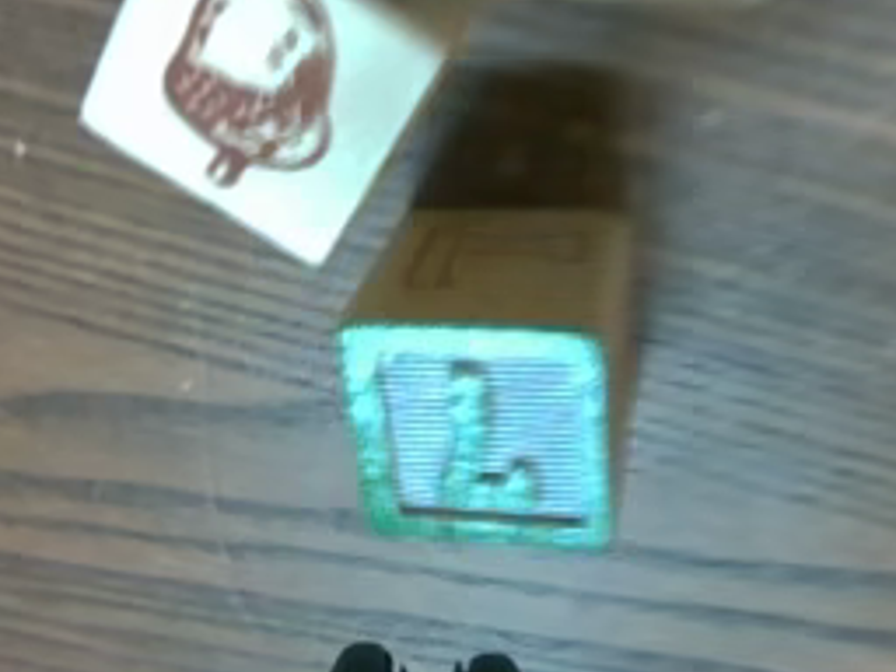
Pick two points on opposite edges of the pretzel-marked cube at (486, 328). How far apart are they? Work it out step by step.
Physical size ≈ 4.0 cm
Endpoints: (486, 211), (486, 537)
Size in the image = 537 - 211 = 326 px
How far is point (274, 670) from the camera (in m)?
0.20
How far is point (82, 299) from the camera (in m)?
0.17
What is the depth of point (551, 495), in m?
0.13
